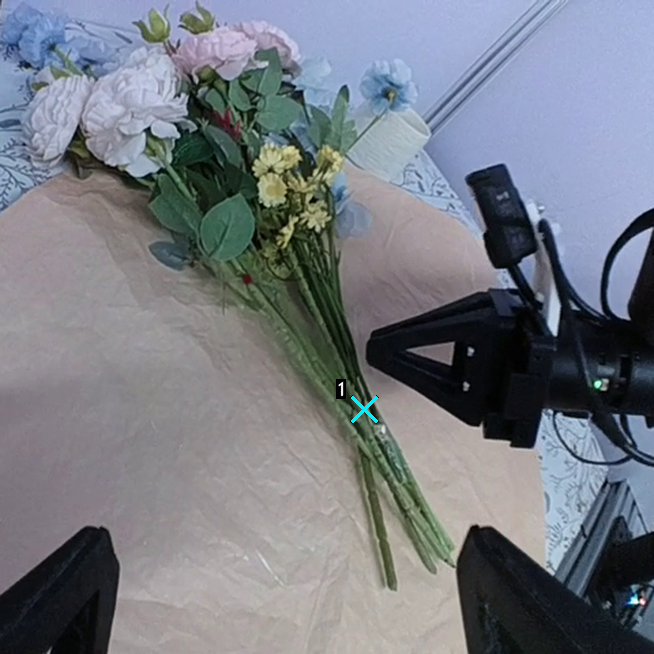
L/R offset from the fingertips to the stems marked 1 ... right: 2 inches
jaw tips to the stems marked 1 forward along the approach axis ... 7 inches
